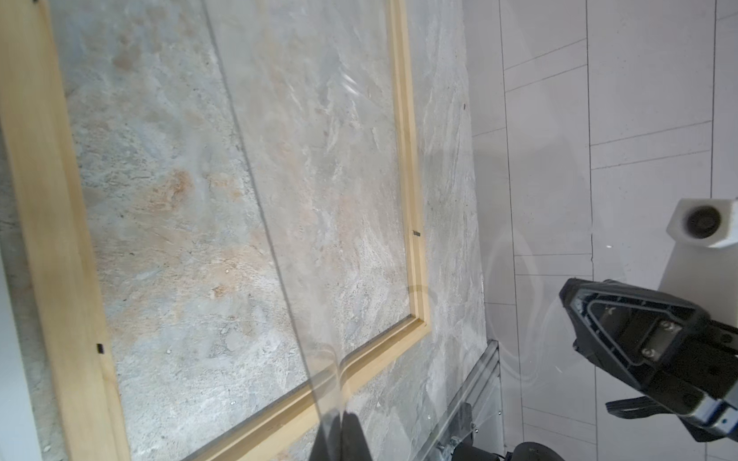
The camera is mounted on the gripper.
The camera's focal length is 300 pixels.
Give me the range from the camera to point x=326, y=17. (Unit: centimeters) No need to be exact. Format: JSON
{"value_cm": 27}
Depth estimate for point x=47, y=13, please. (Unit: centimeters) No need to be exact. Format: JSON
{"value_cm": 12}
Does the camera see point x=586, y=447 from a shorter distance than point x=87, y=18? Format: JSON
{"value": false}
From where this photo was taken, how far away is point x=121, y=436, in centimeters? No need to be exact. Format: JSON
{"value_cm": 12}
How much distance separates the camera from point x=277, y=85, in centimeters? No need to be exact. Format: JSON
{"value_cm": 22}
What's the z-distance of point x=615, y=450 from the camera, in centimeters? No need to be exact. Format: JSON
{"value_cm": 59}
